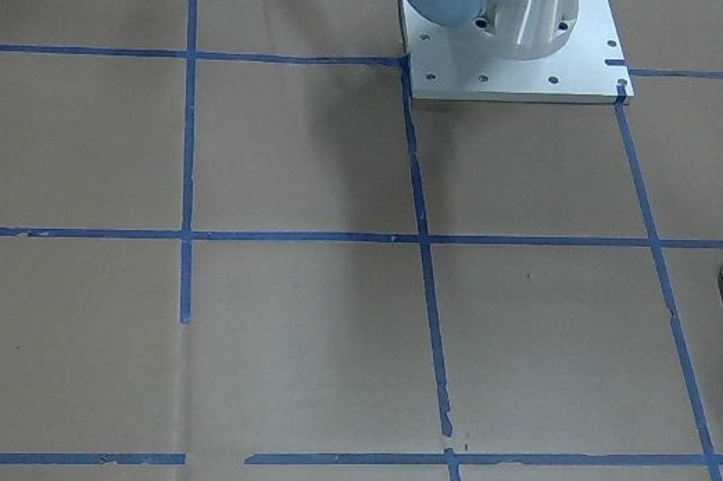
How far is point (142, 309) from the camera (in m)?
0.93
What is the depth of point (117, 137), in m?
1.03
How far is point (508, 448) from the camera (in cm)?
87.1
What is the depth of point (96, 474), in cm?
84.0
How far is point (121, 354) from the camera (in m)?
0.90
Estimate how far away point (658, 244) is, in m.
0.99
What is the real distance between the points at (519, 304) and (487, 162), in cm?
17.7
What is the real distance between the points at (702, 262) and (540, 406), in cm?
25.2
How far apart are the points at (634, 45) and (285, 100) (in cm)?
42.5
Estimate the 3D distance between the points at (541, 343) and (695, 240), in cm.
21.4
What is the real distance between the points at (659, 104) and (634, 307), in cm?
28.1
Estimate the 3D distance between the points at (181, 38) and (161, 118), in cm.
12.1
